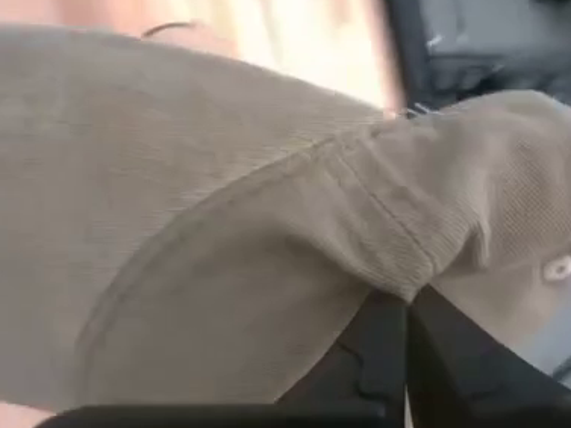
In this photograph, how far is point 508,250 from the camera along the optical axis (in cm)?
10.9

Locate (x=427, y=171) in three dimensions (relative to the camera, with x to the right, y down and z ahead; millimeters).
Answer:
(32, -10, 108)

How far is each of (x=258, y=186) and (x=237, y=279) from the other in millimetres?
23

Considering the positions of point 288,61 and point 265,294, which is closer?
point 265,294

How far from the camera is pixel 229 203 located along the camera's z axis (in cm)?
11.9

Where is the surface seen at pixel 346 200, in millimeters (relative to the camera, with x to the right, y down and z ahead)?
(14, -3, 110)

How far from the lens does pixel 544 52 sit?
2112 millimetres

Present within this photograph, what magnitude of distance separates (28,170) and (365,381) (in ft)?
0.397

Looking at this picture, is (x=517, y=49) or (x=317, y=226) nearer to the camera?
(x=317, y=226)

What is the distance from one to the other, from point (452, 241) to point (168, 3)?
1.042ft

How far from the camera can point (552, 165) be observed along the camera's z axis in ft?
0.354

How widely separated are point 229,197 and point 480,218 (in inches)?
2.30

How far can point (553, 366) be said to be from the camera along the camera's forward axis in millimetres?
2060

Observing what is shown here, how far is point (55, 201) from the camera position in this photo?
0.465ft

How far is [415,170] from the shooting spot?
109 millimetres

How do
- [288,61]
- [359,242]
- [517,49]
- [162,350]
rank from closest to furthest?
1. [359,242]
2. [162,350]
3. [288,61]
4. [517,49]

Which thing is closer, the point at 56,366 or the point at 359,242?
the point at 359,242

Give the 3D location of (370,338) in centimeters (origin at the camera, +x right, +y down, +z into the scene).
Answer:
(1.3, 1.9, 7.5)

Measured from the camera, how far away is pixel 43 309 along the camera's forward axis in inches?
5.54

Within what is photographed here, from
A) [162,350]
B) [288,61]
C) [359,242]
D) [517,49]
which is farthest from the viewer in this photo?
[517,49]

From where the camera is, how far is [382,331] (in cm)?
7.7

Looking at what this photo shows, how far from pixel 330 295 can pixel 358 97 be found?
13.68 inches

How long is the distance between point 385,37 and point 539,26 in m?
2.086
